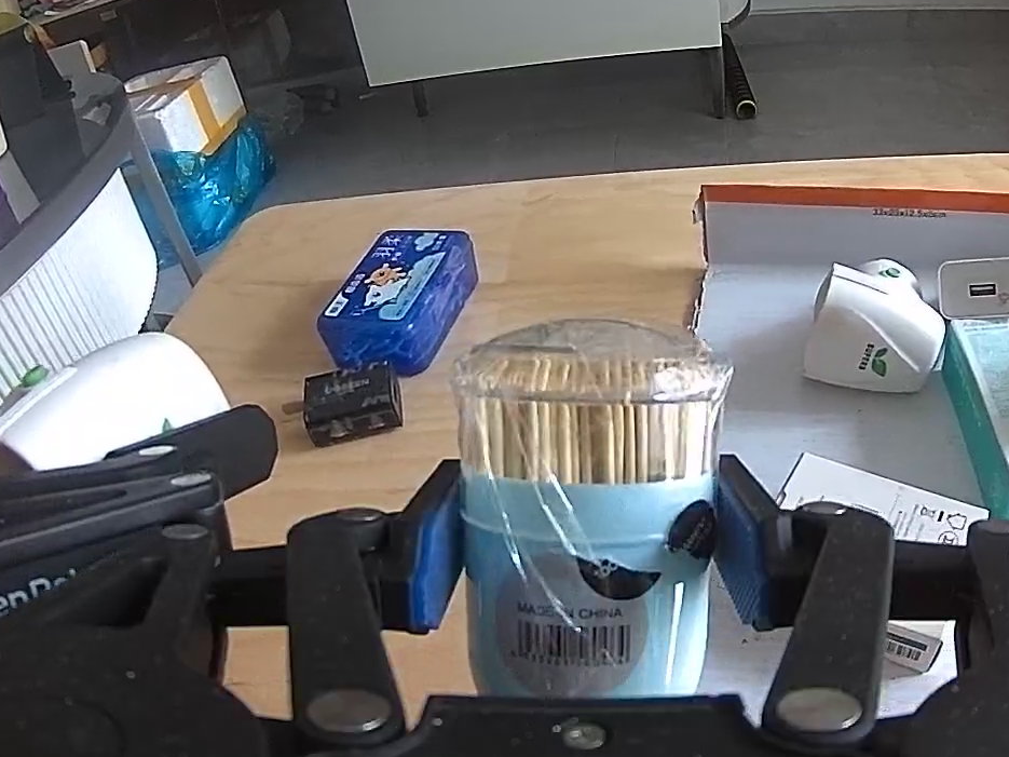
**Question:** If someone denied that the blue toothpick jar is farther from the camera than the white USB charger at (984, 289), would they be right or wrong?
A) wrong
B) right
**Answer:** B

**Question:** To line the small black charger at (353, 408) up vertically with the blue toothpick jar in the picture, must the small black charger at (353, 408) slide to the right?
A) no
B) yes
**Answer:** B

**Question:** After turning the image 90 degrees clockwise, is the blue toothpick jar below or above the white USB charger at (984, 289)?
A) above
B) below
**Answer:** A

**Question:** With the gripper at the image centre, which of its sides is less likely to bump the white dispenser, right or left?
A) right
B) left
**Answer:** B

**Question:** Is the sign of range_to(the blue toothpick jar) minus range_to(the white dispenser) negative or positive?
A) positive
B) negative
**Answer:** B

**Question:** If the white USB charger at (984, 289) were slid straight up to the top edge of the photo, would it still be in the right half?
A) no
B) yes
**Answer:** B

